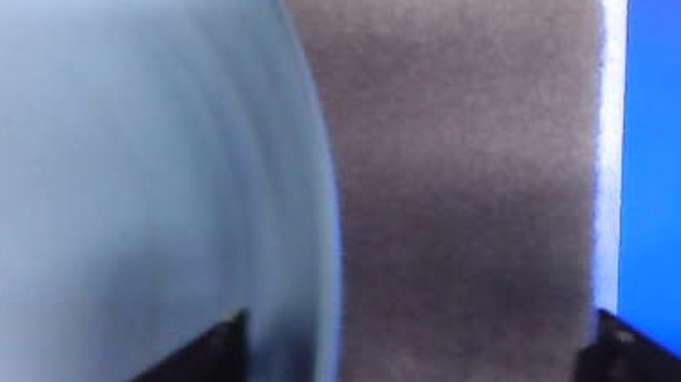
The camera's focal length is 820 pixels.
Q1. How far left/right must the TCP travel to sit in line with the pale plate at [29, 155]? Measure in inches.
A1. Roughly 3.0 in left.

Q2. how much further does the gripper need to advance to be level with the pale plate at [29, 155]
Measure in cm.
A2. Still 3.8 cm.

